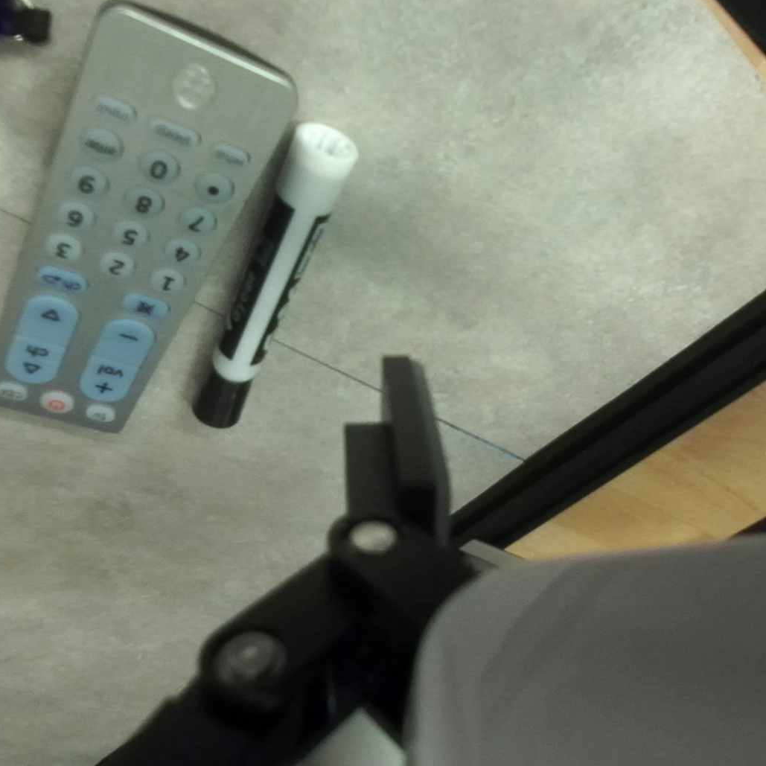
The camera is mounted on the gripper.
### I'd like to know the width of the grey remote.
1: 0.047 m
2: 0.029 m
1

### If you measured straight from the grey remote at 180,108 to the marker at 319,161 with a ruler, what would you get?
1: 0.130 m
2: 0.089 m
3: 0.042 m
4: 0.061 m
3

